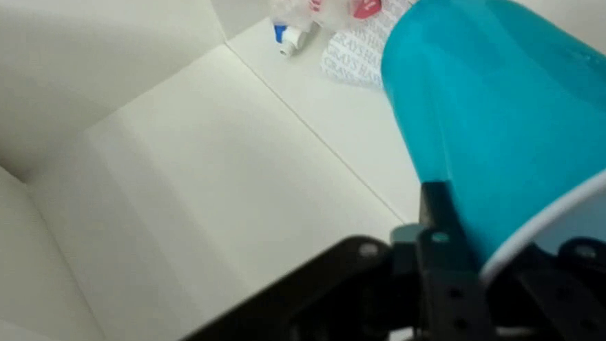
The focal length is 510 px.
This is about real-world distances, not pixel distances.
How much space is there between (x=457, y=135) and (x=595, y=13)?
299mm

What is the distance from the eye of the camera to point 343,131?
648 millimetres

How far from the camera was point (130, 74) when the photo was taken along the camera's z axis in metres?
0.74

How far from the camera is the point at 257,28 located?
2.581 feet

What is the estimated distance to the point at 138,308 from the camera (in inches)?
23.75

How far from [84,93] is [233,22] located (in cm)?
23.3

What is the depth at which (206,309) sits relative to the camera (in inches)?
23.03

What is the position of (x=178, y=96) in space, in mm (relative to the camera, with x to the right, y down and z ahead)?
(-180, -109, 757)

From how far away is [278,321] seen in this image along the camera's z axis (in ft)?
0.32

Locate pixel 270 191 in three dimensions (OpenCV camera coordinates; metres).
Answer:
(-0.040, 0.027, 0.642)

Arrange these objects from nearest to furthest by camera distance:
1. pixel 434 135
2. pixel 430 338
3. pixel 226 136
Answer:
1. pixel 430 338
2. pixel 434 135
3. pixel 226 136

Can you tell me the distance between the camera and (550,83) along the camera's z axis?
127 millimetres

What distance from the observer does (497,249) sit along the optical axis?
11.6 cm

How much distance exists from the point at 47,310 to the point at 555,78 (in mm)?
507

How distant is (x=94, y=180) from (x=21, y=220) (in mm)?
112

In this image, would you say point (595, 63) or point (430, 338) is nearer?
point (430, 338)

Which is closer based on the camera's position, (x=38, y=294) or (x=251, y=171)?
(x=38, y=294)

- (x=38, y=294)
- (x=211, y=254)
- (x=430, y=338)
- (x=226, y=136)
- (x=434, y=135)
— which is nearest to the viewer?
(x=430, y=338)

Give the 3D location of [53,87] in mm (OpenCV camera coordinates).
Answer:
(-319, -108, 681)

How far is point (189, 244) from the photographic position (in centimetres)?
63.1

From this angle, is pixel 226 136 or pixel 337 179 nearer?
pixel 337 179

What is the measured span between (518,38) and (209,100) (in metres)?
0.63

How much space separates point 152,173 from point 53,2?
233mm
